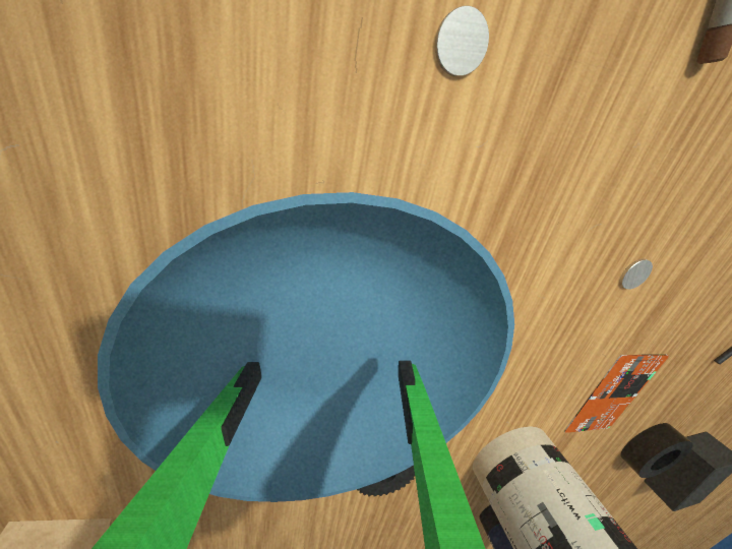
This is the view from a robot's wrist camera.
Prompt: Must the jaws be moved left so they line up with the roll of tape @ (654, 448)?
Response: No.

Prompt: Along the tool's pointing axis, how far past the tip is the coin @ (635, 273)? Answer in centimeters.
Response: 5.7

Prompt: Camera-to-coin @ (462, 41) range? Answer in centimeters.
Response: 10.1

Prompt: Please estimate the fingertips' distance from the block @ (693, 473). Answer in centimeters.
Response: 43.4

